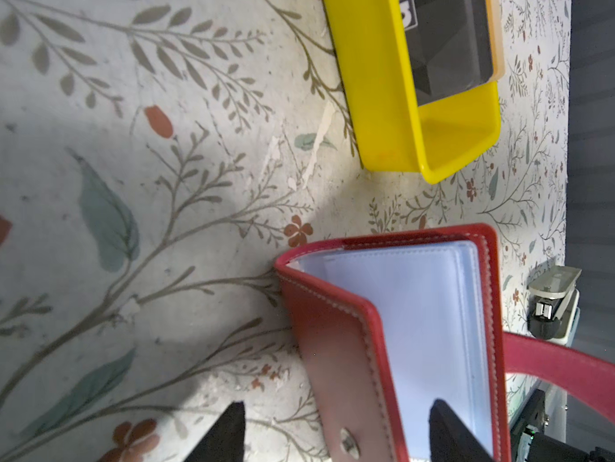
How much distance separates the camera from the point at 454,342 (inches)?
4.2 in
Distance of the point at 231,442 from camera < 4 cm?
no
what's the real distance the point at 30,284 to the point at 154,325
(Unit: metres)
0.031 m
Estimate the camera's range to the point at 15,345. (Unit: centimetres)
8.1 cm
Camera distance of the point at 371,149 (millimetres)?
145 mm
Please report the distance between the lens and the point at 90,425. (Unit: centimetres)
9.0 cm
